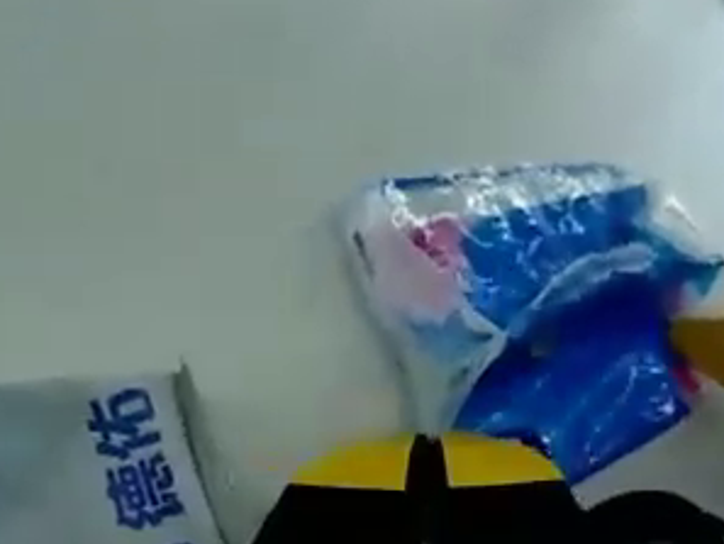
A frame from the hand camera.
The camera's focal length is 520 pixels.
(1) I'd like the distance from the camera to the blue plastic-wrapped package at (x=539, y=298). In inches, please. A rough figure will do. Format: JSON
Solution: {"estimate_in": 6}
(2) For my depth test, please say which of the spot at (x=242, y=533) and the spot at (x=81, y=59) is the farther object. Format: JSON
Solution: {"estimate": "spot at (x=81, y=59)"}
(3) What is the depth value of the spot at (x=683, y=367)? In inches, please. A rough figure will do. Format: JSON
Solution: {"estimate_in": 7}
